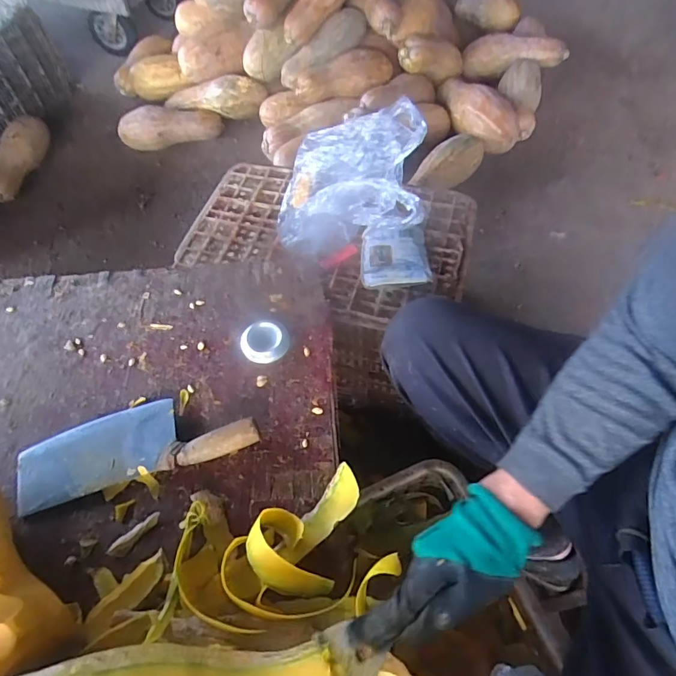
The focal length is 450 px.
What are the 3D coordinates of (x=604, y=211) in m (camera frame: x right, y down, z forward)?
(0.721, -0.342, 1.231)

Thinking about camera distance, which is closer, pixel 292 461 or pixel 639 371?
pixel 639 371

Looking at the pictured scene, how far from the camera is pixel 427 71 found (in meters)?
1.545

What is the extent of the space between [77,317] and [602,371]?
2.145 ft

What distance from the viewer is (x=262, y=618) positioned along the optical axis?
17.15 inches

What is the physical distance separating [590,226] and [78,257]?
4.494ft

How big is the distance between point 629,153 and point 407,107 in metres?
1.003

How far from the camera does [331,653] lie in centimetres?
38.5

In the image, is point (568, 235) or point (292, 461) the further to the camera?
point (568, 235)

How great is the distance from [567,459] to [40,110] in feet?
6.267

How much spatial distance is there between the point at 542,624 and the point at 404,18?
173.3 cm

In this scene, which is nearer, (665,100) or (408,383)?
(408,383)

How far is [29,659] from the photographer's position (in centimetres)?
38.5

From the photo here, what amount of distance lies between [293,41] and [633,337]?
1569 mm

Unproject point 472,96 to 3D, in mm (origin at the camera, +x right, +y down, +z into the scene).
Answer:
(394, -705, 1330)

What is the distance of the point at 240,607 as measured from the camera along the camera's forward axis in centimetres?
43.9

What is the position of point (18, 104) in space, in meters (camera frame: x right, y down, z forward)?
(-1.036, -0.759, 1.477)

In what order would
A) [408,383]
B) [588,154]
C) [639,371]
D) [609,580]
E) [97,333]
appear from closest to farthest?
[639,371]
[609,580]
[408,383]
[97,333]
[588,154]

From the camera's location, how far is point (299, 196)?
0.835 metres

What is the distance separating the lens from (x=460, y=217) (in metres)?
0.868

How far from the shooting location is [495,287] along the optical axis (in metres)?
1.112

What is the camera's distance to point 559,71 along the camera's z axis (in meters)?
1.532

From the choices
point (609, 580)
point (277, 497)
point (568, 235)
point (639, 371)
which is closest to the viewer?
point (639, 371)
